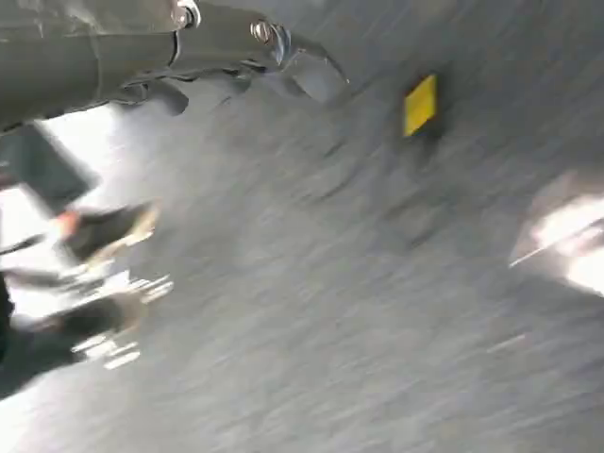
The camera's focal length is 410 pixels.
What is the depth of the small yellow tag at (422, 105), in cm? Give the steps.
Actual size ~ 5.2 cm
Edge pixels: (405, 105), (436, 105)
Size in the image = 436 - 405 = 31 px
Distance = focal length * actual size / size in the image = 410 * 5.2 / 31 = 68.8 cm
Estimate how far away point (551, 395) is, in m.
0.466
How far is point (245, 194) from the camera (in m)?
0.960
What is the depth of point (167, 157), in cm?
129.2
